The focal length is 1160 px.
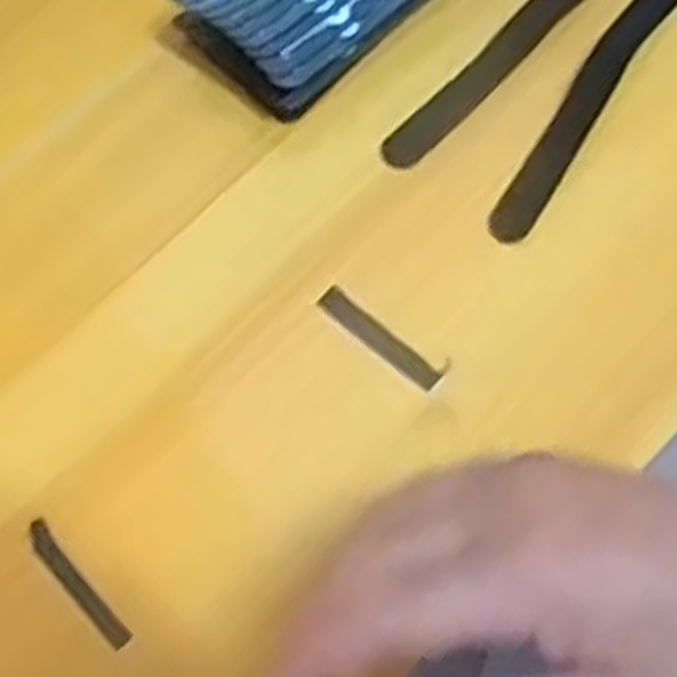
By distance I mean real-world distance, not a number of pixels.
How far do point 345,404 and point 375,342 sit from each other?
2.9cm

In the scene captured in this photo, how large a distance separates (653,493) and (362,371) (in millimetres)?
177

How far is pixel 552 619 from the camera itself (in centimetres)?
30.7

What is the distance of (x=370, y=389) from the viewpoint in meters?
0.481

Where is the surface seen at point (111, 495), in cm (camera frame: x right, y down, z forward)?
(-9.6, 6.6, 48.9)

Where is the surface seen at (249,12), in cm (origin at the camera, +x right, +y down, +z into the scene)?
(-3.9, -14.4, 50.6)

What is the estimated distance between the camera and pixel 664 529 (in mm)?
318

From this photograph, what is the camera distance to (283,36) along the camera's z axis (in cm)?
50.4

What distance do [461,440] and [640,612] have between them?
158 millimetres

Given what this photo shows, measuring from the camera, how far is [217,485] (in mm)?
483

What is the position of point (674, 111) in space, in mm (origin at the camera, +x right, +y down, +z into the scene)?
(162, -109, 556)

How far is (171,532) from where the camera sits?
0.479 meters

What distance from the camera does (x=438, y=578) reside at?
0.318 m

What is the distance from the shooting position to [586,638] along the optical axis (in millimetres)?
307

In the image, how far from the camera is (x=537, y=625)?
306 millimetres
